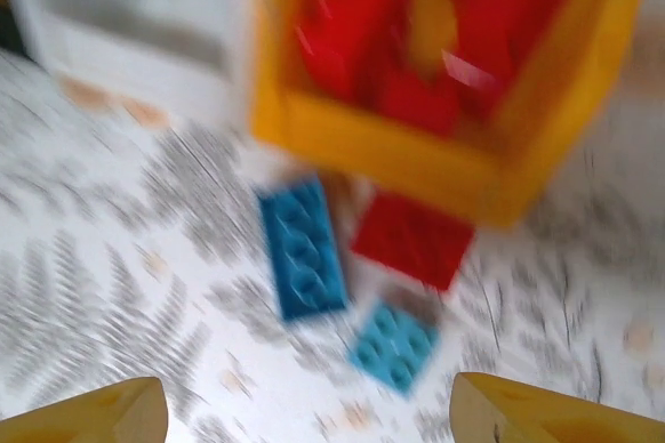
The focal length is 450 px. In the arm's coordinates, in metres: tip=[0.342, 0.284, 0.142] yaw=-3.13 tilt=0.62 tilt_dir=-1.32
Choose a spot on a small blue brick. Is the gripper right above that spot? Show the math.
Small blue brick: at (393, 346)
Spot straight below the gripper: (348, 340)
Gap right in the picture ≈ 0.021 m
Gap up in the picture ≈ 0.000 m
Picture right, in the arm's axes = (cos(yaw), sin(yaw)) = (cos(-3.13), sin(-3.13)) = (-1.000, -0.012)
Picture up, in the arm's axes = (-sin(yaw), cos(yaw)) = (0.012, -1.000)
Move = gap right × picture right + gap up × picture up = 0.021 × (-1.000, -0.012) + 0.000 × (0.012, -1.000) = (-0.021, 0.000) m
Goal = tip + move = (0.342, 0.284) + (-0.021, 0.000) = (0.321, 0.284) m
Distance to move = √((-0.021)² + 0.000²) = 0.021 m
Lined up (within 0.02 m)? 0.021 ≥ 0.02, so no
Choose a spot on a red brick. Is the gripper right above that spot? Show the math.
Red brick: at (414, 241)
Spot straight below the gripper: (348, 340)
Gap right in the picture ≈ 0.032 m
Gap up in the picture ≈ 0.045 m
Picture right, in the arm's axes = (cos(yaw), sin(yaw)) = (cos(-3.13), sin(-3.13)) = (-1.000, -0.012)
Picture up, in the arm's axes = (-sin(yaw), cos(yaw)) = (0.012, -1.000)
Move = gap right × picture right + gap up × picture up = 0.032 × (-1.000, -0.012) + 0.045 × (0.012, -1.000) = (-0.031, -0.045) m
Goal = tip + move = (0.342, 0.284) + (-0.031, -0.045) = (0.311, 0.239) m
Distance to move = √((-0.031)² + (-0.045)²) = 0.055 m
Lined up (within 0.02 m)? 0.055 ≥ 0.02, so no
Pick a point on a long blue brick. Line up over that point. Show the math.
Long blue brick: at (302, 251)
Spot straight below the gripper: (348, 340)
Gap right in the picture ≈ -0.019 m
Gap up in the picture ≈ 0.041 m
Picture right, in the arm's axes = (cos(yaw), sin(yaw)) = (cos(-3.13), sin(-3.13)) = (-1.000, -0.012)
Picture up, in the arm's axes = (-sin(yaw), cos(yaw)) = (0.012, -1.000)
Move = gap right × picture right + gap up × picture up = -0.019 × (-1.000, -0.012) + 0.041 × (0.012, -1.000) = (0.019, -0.041) m
Goal = tip + move = (0.342, 0.284) + (0.019, -0.041) = (0.361, 0.243) m
Distance to move = √(0.019² + (-0.041)²) = 0.045 m
Lined up before the move (within 0.02 m)? 0.045 ≥ 0.02, so no
